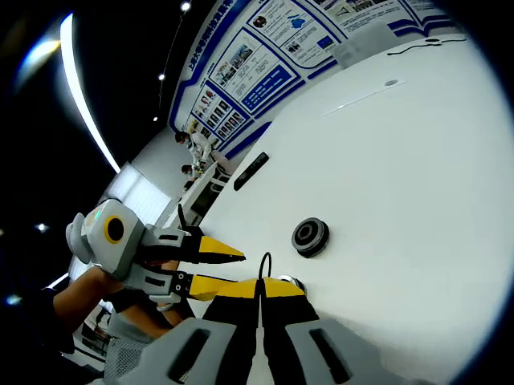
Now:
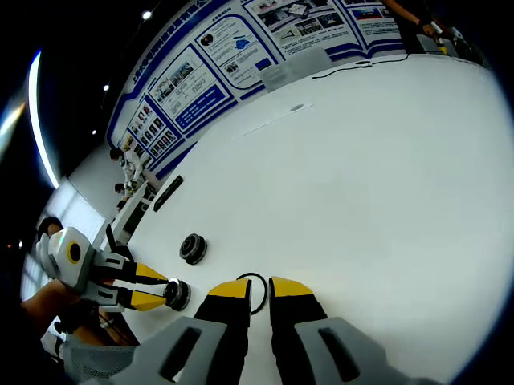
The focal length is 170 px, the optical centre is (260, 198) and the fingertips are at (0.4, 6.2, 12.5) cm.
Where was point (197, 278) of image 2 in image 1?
[310, 274]
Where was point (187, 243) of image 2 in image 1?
[306, 230]
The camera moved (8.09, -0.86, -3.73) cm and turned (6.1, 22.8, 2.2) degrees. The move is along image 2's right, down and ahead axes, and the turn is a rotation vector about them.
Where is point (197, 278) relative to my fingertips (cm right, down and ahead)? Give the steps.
Same point in image 1: (310, 274)
Lens distortion: too large to triangulate
Estimated depth ≈ 19.1 cm
Right of the camera ≈ -8.0 cm
Down from the camera ≈ 10.3 cm
From the fingertips = (right, down, depth) − fingertips = (-8.0, 10.3, 19.1) − (0.4, 6.2, 12.5) = (-8.4, 4.1, 6.6) cm
Between the fingers? no
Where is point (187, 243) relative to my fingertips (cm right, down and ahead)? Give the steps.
Same point in image 1: (306, 230)
Lens distortion: too large to triangulate
Estimated depth ≈ 22.3 cm
Right of the camera ≈ -10.5 cm
Down from the camera ≈ 6.4 cm
From the fingertips = (right, down, depth) − fingertips = (-10.5, 6.4, 22.3) − (0.4, 6.2, 12.5) = (-10.9, 0.2, 9.8) cm
Between the fingers? no
